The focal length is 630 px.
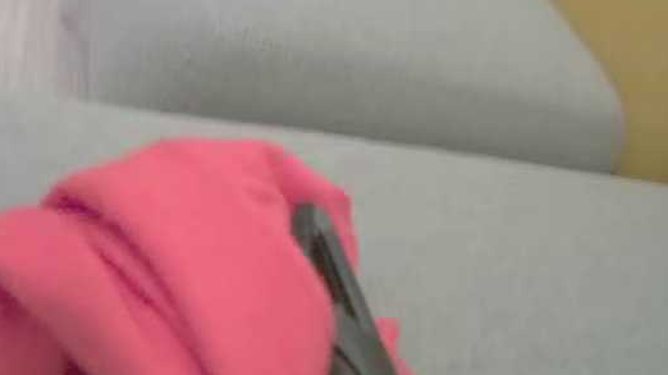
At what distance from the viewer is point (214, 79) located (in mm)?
515

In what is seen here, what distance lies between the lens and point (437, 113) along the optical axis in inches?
24.52

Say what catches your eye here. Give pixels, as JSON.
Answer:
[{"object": "red clothing", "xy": [129, 277]}]

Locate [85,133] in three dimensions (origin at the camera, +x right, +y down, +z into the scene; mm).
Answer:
(-143, -30, 360)

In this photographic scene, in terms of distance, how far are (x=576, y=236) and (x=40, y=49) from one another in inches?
30.46

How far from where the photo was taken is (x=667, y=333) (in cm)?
45.8

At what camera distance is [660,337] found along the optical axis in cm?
44.9

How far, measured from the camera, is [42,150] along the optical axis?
1.106 feet

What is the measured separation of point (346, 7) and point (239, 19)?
0.420 feet

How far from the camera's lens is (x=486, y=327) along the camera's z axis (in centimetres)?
37.8

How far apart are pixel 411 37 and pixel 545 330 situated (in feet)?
1.10

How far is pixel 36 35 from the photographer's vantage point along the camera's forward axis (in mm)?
919

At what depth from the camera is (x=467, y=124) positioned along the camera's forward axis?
645 millimetres

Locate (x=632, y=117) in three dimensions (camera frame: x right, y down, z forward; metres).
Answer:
(0.340, -0.081, 0.757)

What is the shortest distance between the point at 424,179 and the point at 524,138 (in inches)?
10.70
